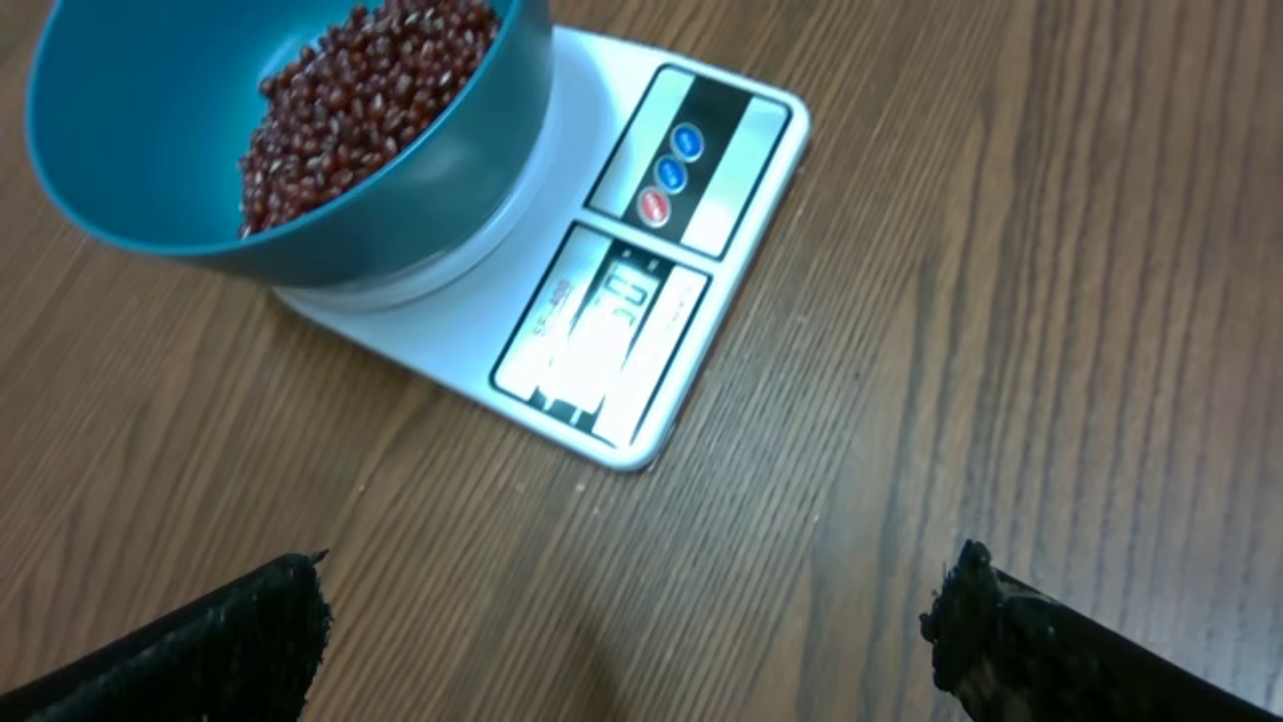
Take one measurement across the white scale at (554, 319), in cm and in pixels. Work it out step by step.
Physical size ≈ 15.1 cm
Edges: (459, 391), (625, 42)
Apparent size = √((625 - 459)² + (391 - 42)²) = 386 px
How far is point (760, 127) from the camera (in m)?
0.238
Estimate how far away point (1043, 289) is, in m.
0.213
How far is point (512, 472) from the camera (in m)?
0.236
